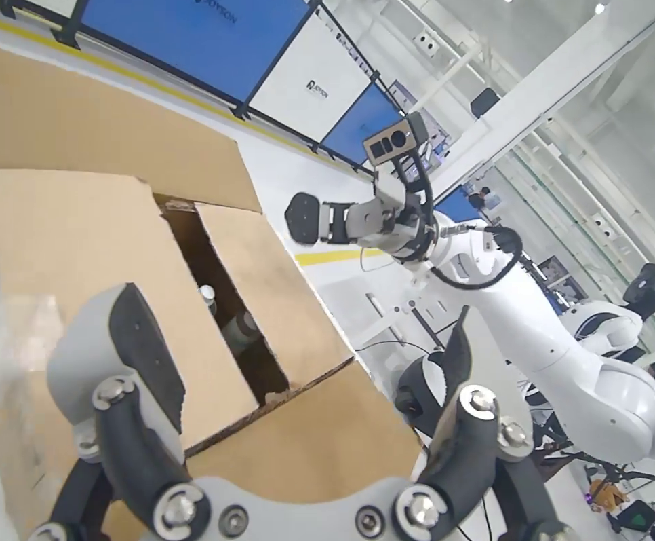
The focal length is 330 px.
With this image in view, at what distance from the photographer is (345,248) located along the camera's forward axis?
113.96 inches

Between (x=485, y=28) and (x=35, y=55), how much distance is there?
8986 mm

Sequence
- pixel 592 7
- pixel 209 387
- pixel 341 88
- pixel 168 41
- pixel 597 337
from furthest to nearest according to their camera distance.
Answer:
pixel 592 7
pixel 341 88
pixel 168 41
pixel 597 337
pixel 209 387

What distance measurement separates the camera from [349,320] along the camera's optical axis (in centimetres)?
209.9

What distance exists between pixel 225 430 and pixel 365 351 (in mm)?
1888

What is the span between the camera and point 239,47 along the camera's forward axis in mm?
2515

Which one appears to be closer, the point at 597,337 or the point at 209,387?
the point at 209,387

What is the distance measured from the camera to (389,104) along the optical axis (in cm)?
436.6

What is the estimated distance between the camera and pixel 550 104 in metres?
5.95

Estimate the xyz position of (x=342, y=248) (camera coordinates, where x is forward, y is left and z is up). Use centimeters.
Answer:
(284.7, -13.4, 19.2)

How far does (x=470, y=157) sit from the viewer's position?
6569 mm

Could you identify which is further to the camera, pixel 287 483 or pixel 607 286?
pixel 607 286

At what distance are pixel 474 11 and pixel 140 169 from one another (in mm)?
9897

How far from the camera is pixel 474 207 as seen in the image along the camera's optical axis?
712.3cm

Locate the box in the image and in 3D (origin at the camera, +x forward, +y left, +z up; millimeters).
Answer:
[83,241], at (216, 174, 21)

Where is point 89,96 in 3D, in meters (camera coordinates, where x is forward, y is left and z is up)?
(0.287, 0.223, 0.164)

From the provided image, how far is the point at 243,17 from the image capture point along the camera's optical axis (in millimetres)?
2339

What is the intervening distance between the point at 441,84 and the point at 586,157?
3707mm
